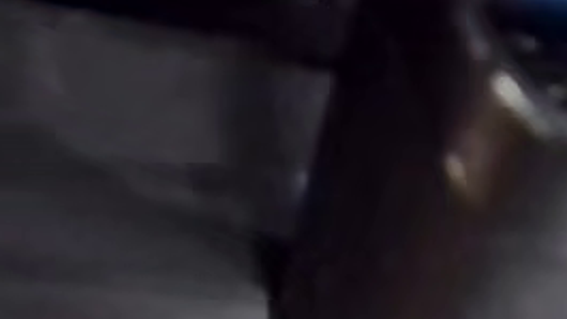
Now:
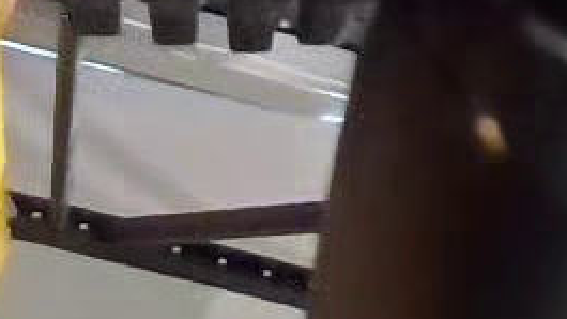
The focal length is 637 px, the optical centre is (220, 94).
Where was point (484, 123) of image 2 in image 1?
moved
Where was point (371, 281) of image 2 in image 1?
on the gripper
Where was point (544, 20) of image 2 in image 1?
on the gripper
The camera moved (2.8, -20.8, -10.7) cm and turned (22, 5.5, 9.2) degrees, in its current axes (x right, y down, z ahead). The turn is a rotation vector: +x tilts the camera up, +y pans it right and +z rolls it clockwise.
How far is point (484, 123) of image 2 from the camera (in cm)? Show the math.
In image 1: it moved, so can't triangulate
Depth by eye ≈ 4.8 cm
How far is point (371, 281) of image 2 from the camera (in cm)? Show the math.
In image 1: it moves with the camera, so can't triangulate
Depth by eye ≈ 6.2 cm
